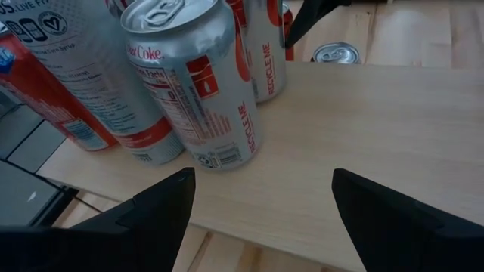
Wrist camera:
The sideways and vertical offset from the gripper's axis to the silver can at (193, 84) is 3.6 cm left and 3.8 cm up.
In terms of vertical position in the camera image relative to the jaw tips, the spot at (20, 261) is further down.
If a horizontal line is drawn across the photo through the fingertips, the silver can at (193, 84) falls above it.
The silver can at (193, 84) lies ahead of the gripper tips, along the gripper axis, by 3.2 cm.
